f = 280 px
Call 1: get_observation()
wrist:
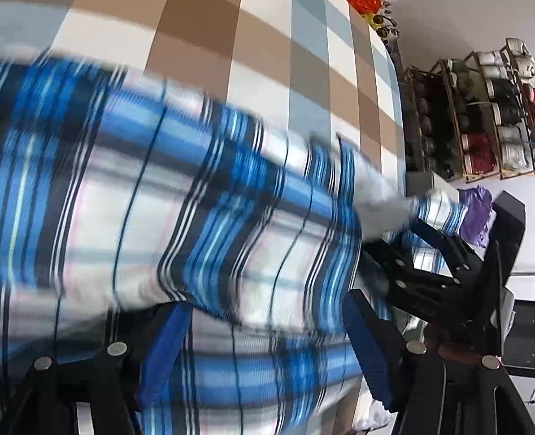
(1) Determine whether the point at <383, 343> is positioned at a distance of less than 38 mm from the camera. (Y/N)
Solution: N
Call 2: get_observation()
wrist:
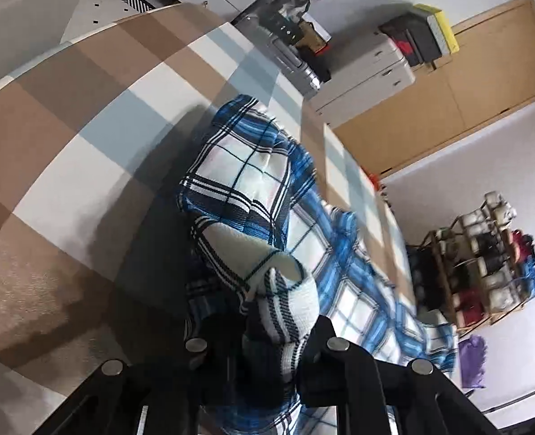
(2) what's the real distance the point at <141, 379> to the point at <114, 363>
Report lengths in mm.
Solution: approx. 9 mm
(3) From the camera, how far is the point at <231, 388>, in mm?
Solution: approx. 65 mm
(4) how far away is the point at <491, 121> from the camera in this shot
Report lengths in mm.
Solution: approx. 1560 mm
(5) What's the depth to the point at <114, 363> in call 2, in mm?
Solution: approx. 63 mm
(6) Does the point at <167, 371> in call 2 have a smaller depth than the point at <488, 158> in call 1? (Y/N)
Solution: Y
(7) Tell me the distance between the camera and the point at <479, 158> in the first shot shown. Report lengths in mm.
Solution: approx. 935 mm
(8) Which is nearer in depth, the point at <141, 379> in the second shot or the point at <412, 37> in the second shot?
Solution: the point at <141, 379> in the second shot
